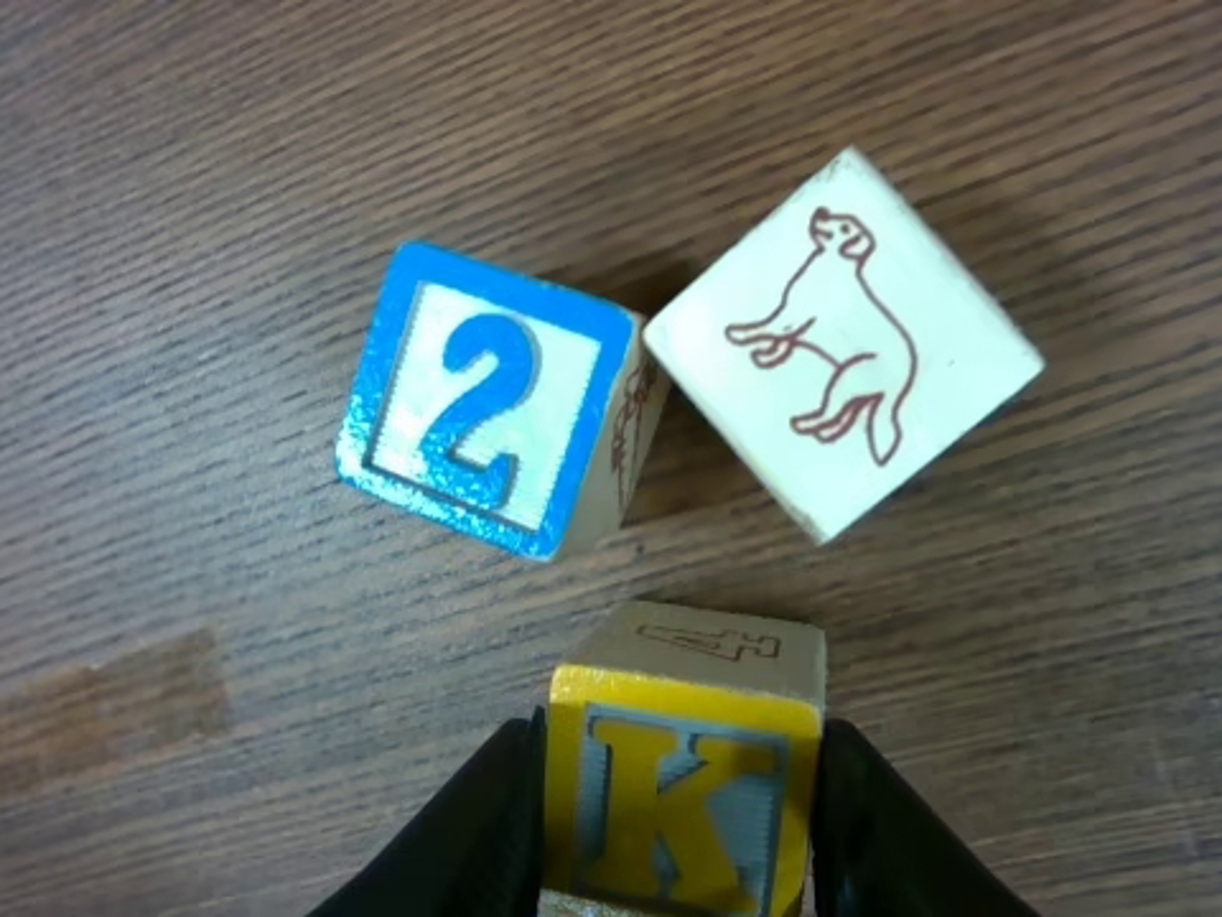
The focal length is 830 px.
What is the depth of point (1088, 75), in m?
0.106
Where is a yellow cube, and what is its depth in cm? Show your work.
Position in the image: (683, 724)
Opposite edges: (548, 744), (813, 774)
Apparent size = √((813 - 548)² + (774 - 744)²) = 267 px
Real size ≈ 2.9 cm
Depth = focal length × real size / apparent size = 830 × 2.9 / 267 = 9.0 cm
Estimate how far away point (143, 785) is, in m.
0.137
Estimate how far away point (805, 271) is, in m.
0.083
